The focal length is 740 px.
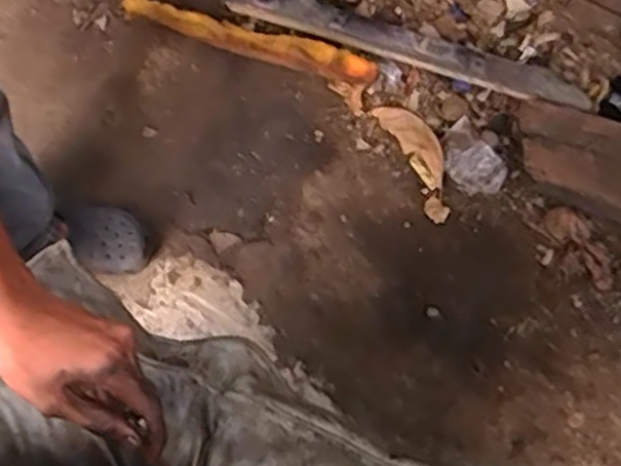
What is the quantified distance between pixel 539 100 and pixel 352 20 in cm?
29.6

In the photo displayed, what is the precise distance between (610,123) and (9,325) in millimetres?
867

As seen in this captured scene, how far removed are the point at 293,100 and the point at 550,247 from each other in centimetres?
44.5

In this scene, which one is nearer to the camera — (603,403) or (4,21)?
(603,403)

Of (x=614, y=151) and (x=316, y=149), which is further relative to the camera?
(x=316, y=149)

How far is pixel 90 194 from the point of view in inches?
45.02

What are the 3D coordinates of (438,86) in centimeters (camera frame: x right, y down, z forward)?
(19.7, -22.6, 113.8)

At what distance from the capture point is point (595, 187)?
3.382 ft

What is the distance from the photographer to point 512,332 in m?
1.10

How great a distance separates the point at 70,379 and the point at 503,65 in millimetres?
815

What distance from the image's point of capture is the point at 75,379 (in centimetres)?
45.2

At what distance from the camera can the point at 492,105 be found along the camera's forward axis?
44.55 inches

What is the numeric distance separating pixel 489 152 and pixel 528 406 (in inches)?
14.42

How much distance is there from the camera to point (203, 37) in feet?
3.68

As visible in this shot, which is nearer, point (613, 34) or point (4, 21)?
point (613, 34)

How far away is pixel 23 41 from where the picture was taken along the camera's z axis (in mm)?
1194

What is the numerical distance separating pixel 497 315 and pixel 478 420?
0.491 ft

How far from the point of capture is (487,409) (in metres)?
1.07

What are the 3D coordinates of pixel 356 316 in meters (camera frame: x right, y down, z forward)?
(0.067, 0.122, 1.107)

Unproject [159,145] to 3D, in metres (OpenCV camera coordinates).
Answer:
(-0.242, -0.141, 1.168)

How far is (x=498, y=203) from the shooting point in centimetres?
111.1
